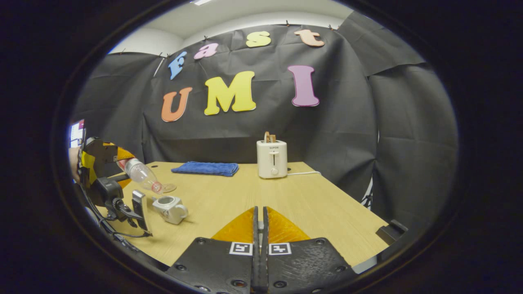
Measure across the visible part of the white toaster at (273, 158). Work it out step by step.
Actual size: about 12.9 cm
Opposite edges: (257, 159), (286, 158)
Apparent size = sqrt((286 - 257)^2 + (159 - 158)^2) = 29 px
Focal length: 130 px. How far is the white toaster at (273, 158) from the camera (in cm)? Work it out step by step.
Depth = focal length * actual size / apparent size = 130 * 12.9 / 29 = 57.8 cm
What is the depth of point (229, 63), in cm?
74.3
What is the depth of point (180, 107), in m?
0.891
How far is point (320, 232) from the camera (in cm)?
20.6
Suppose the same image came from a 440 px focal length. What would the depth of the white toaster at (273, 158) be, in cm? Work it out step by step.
Depth = focal length * actual size / apparent size = 440 * 12.9 / 29 = 195.7 cm
